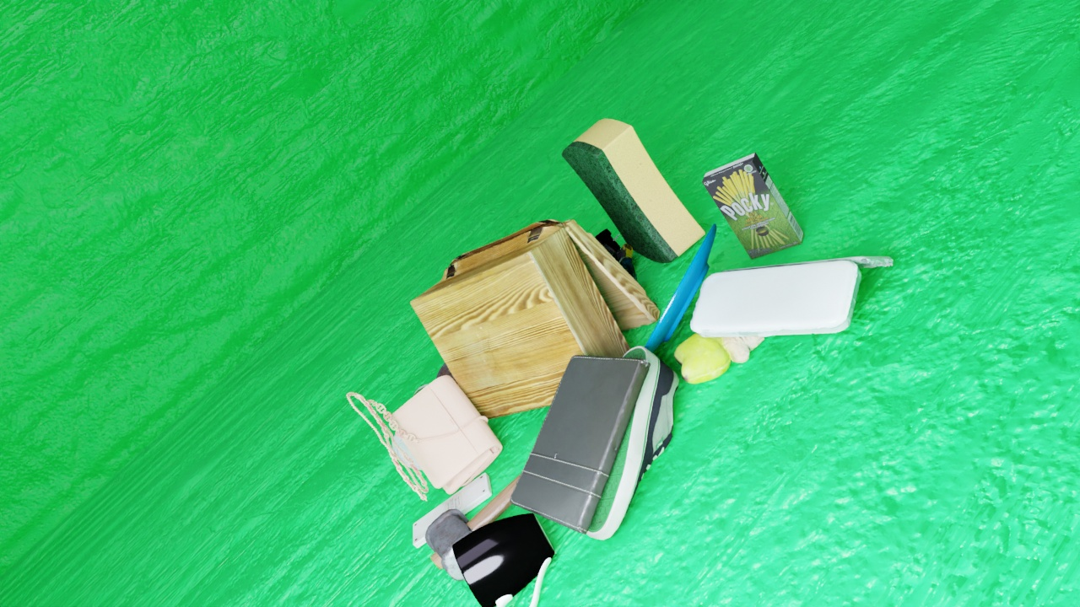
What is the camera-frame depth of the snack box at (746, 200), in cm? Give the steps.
Opposite edges: (727, 164), (779, 250)
Physical size across the view ≈ 14.4 cm
Size in the image = √((779 - 727)² + (250 - 164)²) = 100 px
Focal length ≈ 770 px
Distance from the camera = focal length · physical size / size in the image = 770 · 14.4 / 100 = 110.9 cm
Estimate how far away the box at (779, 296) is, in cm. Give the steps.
Opposite edges: (701, 286), (891, 265)
Physical size across the view ≈ 23.5 cm
Size in the image = √((891 - 701)² + (286 - 265)²) = 191 px
Distance from the camera = focal length · physical size / size in the image = 770 · 23.5 / 191 = 94.7 cm
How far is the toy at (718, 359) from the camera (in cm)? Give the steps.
Opposite edges: (676, 347), (758, 346)
Physical size across the view ≈ 10.3 cm
Size in the image = √((758 - 676)² + (347 - 346)²) = 82 px
Distance from the camera = focal length · physical size / size in the image = 770 · 10.3 / 82 = 96.7 cm
